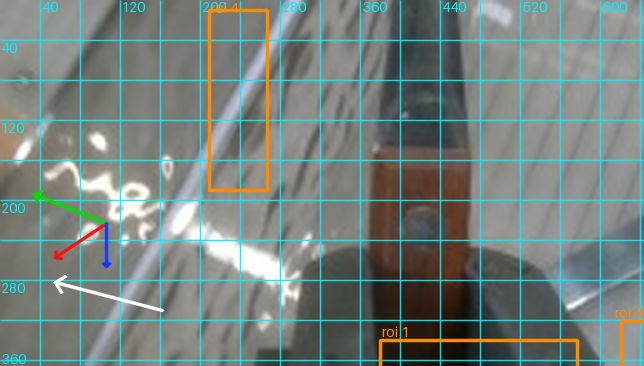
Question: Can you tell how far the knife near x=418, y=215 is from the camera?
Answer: Roughly 8.6 centimetres.

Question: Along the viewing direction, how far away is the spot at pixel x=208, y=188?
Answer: Somewhere near 16.5 centimetres.

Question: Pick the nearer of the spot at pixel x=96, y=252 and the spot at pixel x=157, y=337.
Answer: Should be the spot at pixel x=157, y=337.

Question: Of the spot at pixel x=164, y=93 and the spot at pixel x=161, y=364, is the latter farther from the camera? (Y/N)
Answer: N

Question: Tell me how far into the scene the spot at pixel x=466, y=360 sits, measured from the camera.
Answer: Roughly 8.7 centimetres from the viewpoint.

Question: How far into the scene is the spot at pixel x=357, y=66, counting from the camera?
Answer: Approximately 22.8 centimetres.

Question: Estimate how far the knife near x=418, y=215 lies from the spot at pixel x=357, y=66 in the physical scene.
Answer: Around 14.8 centimetres, point to point.

